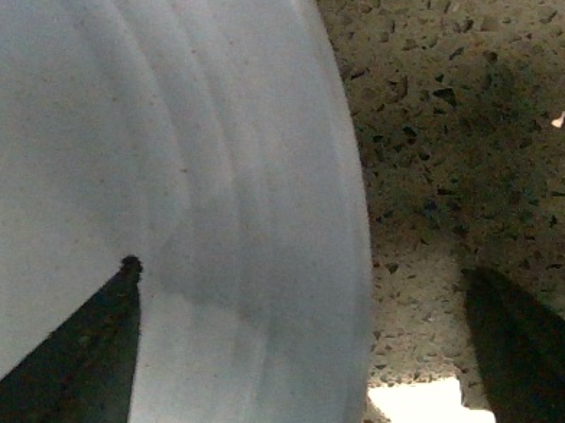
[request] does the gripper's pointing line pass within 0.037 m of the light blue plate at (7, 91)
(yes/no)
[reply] no
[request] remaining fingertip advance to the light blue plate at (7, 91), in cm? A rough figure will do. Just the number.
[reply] 3
